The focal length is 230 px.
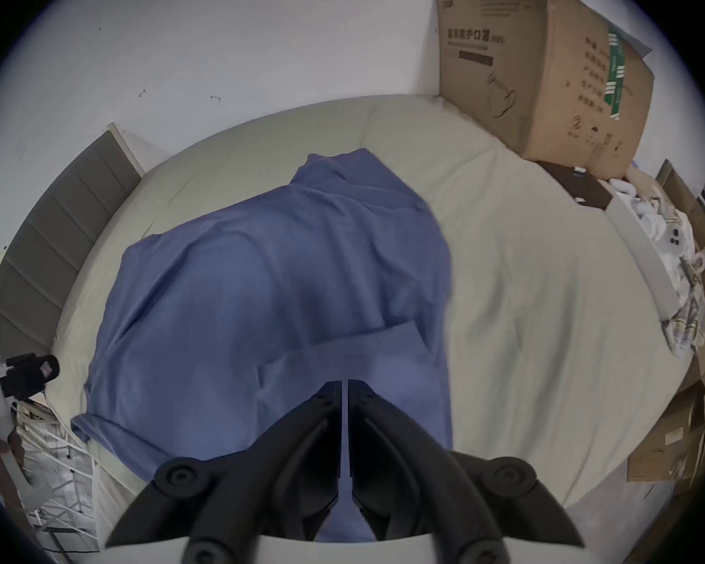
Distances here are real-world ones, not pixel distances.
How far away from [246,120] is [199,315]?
3.061ft

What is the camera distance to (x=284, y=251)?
280 mm

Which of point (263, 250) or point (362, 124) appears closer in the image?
point (263, 250)

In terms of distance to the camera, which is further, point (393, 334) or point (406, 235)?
point (406, 235)

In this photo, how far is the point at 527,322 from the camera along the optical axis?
201mm

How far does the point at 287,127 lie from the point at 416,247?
606 mm

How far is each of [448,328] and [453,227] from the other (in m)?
0.143

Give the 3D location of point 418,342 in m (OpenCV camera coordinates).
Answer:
(0.061, 0.055, 0.201)

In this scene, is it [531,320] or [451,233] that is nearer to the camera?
[531,320]

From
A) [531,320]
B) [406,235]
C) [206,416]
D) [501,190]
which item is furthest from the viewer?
[501,190]

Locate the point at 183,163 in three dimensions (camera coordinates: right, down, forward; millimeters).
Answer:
(-619, -446, 620)

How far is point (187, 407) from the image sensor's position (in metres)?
0.186

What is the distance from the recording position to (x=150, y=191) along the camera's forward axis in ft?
1.845

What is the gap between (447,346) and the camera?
0.203 m

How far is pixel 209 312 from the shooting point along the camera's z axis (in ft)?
0.819

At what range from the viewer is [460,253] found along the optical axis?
0.258m

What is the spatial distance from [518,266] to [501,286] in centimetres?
4.5

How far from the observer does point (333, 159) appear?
1.283 ft

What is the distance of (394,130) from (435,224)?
349mm

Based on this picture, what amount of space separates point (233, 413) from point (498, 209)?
0.432m

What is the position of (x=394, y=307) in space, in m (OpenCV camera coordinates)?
(0.042, 0.026, 0.228)

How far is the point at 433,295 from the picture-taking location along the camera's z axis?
228 millimetres

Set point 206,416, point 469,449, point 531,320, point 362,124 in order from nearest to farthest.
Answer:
point 469,449 → point 206,416 → point 531,320 → point 362,124
